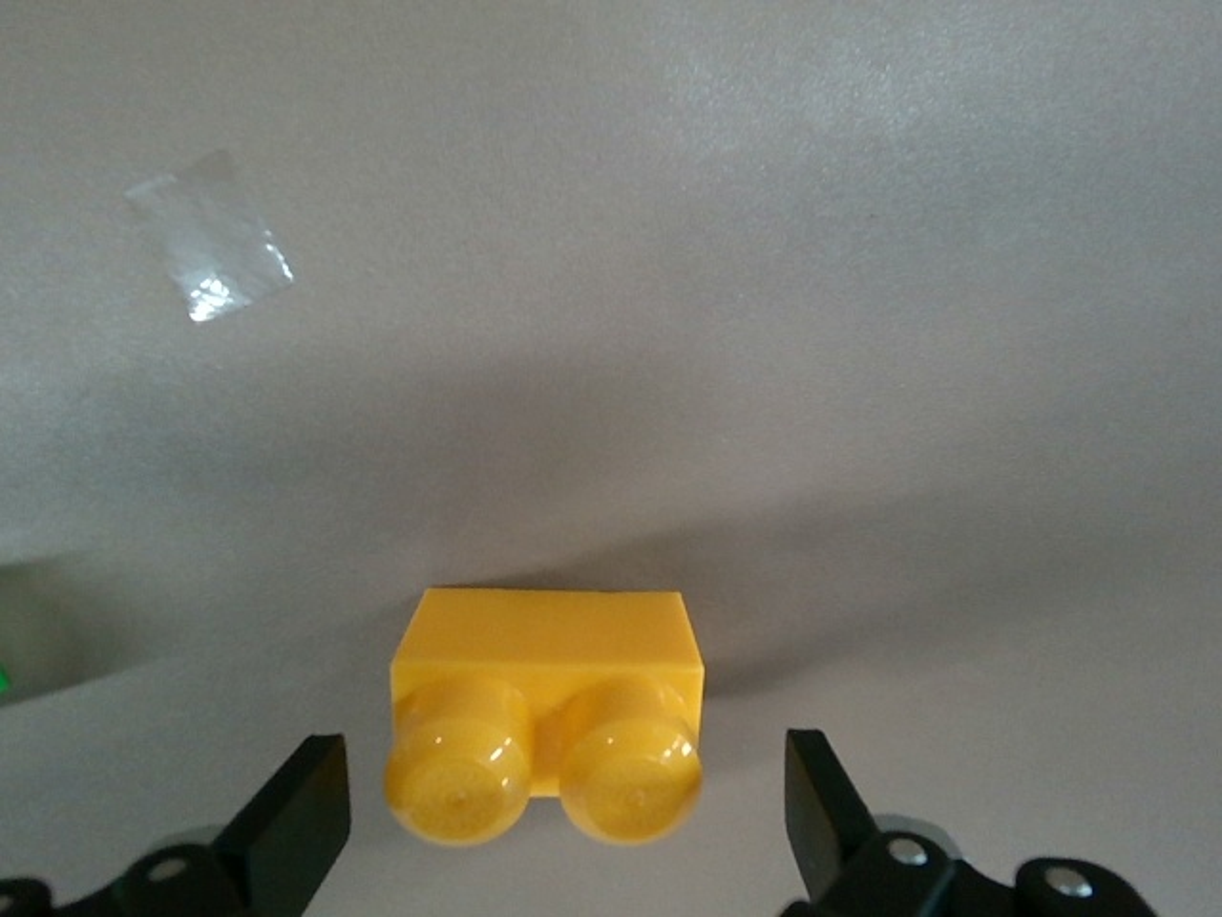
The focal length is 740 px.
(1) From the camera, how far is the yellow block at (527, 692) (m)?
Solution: About 0.147 m.
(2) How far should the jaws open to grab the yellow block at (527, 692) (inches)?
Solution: About 2.4 in.
